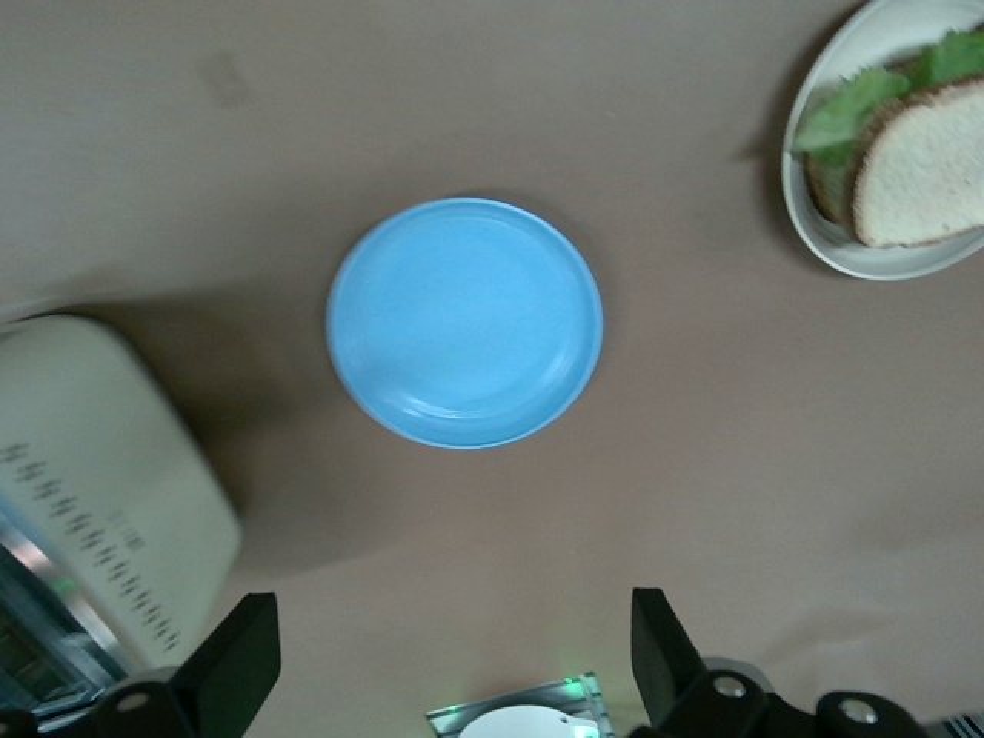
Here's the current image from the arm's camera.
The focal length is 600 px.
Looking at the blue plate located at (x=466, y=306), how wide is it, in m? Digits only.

0.201

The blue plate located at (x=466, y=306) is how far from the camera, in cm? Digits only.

45.0

